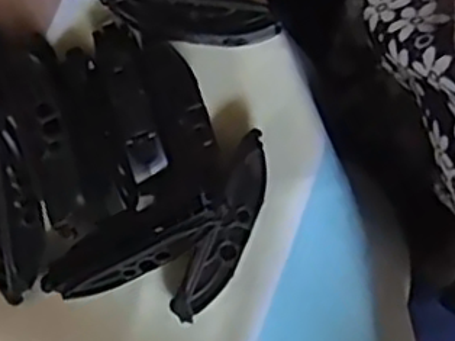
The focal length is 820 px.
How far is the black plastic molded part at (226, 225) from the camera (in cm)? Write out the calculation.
Endpoints: (260, 131), (179, 320)
True size ≈ 8.4 cm
Size in the image = √((260 - 179)² + (320 - 131)²) = 206 px
Distance from the camera = focal length × true size / size in the image = 820 × 8.4 / 206 = 33.4 cm
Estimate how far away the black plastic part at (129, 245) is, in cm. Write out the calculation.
Endpoints: (41, 286), (218, 201)
True size ≈ 8.0 cm
Size in the image = √((218 - 41)² + (286 - 201)²) = 196 px
Distance from the camera = focal length × true size / size in the image = 820 × 8.0 / 196 = 33.5 cm
